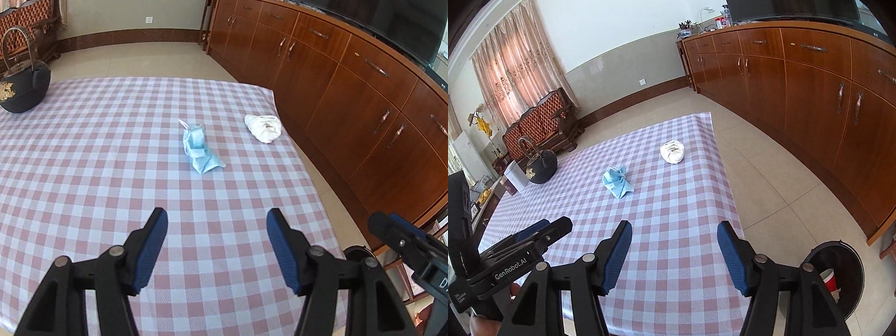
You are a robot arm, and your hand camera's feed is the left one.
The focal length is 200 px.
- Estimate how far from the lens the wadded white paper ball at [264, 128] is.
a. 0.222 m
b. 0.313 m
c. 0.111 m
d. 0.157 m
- b.
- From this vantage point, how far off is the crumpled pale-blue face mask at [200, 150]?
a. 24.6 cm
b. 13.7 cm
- a.
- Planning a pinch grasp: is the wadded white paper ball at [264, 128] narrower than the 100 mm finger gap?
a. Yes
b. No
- a.
